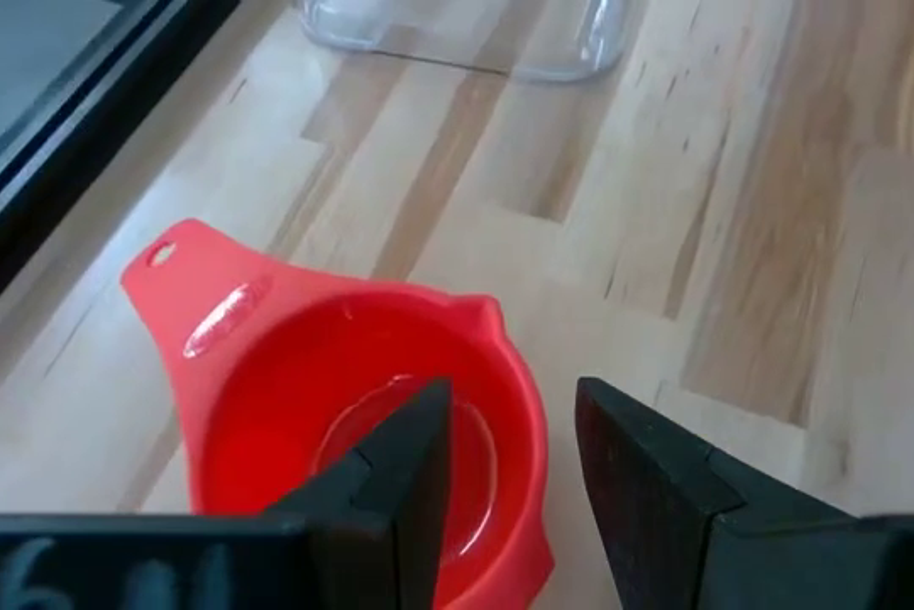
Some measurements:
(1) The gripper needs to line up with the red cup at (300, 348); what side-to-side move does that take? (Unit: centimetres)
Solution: left by 5.4
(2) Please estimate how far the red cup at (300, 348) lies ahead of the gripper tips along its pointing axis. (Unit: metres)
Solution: 0.031
